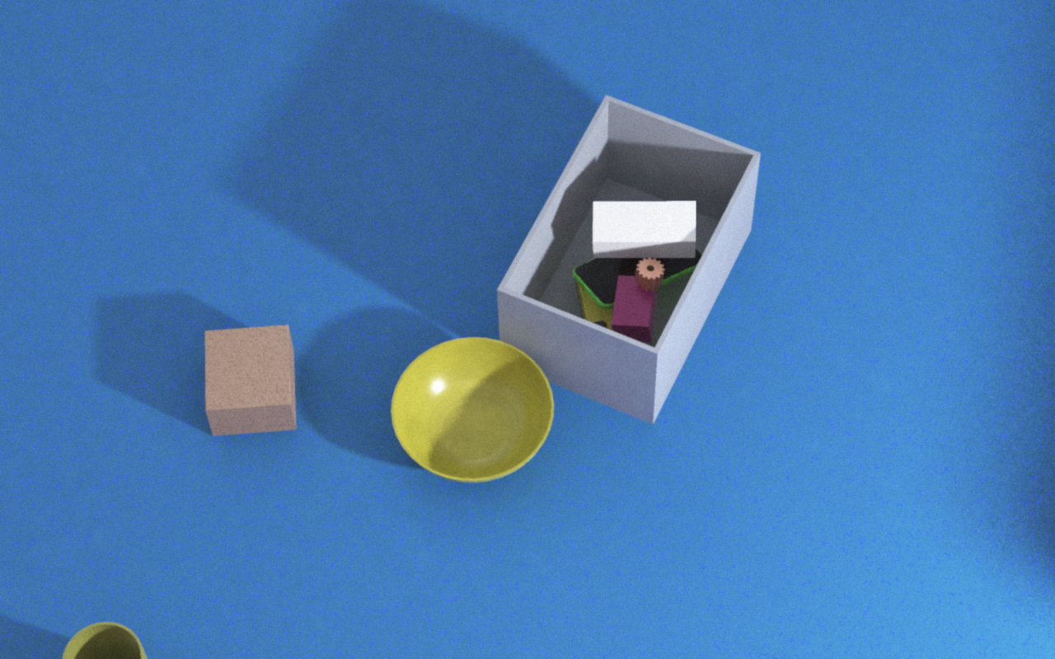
Let me know the depth of pixel 489,476. Report lengths in cm.
271 cm
Roughly how far is the gear near 649,274 from pixel 491,396 in the actual scene? Report lengths in cm.
24 cm
What's the range from the camera to pixel 916,150? Report lengths in cm.
296 cm
Any idea how far the box near 250,380 is from the block near 634,310? Report lengths in cm.
46 cm
What's the camera depth reading for pixel 491,396? Report lengths in cm.
279 cm
Give me the range from the camera to the block near 634,310. Report lengths in cm.
273 cm
